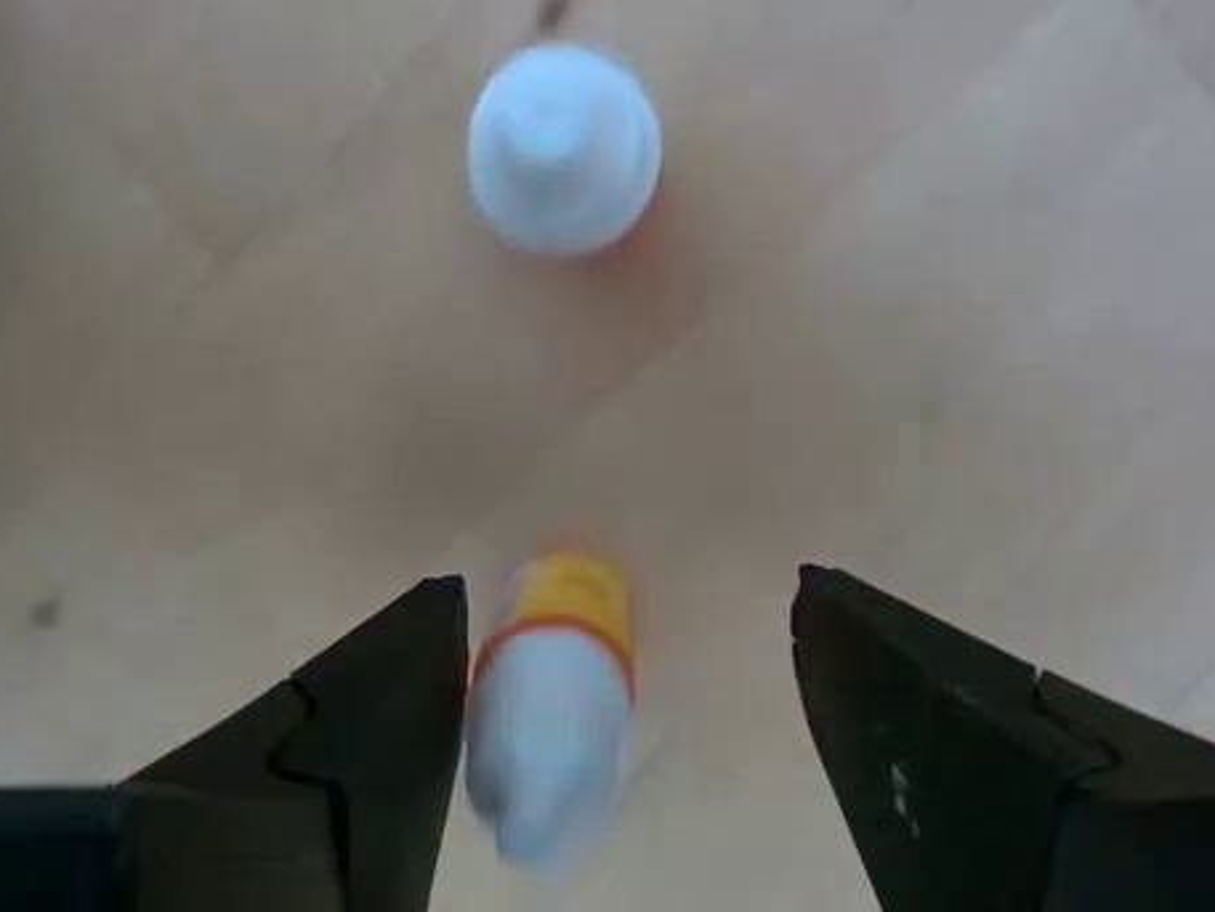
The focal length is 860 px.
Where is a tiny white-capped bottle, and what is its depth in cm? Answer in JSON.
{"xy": [551, 671], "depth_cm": 9.7}
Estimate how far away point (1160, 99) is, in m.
0.10
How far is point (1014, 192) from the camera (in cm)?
10.5
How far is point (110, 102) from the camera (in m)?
0.11
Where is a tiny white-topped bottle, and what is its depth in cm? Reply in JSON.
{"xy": [564, 139], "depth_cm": 6.6}
